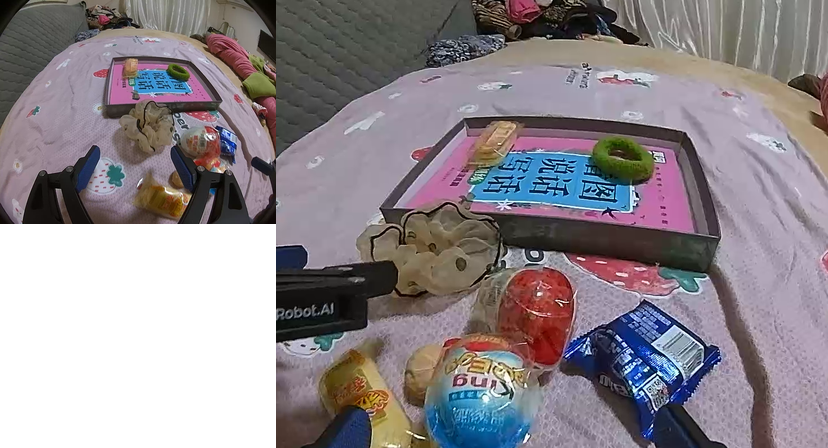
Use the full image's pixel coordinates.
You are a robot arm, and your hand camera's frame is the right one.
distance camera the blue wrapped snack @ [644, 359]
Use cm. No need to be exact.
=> Close to 17 cm.
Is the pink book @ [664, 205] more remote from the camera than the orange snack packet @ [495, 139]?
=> No.
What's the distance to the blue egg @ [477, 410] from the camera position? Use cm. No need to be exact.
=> 12 cm.
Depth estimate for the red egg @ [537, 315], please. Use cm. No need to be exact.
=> Its depth is about 17 cm.
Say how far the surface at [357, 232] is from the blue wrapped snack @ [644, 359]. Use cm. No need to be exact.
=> Close to 29 cm.
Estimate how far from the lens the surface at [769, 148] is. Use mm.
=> I'd estimate 478 mm.
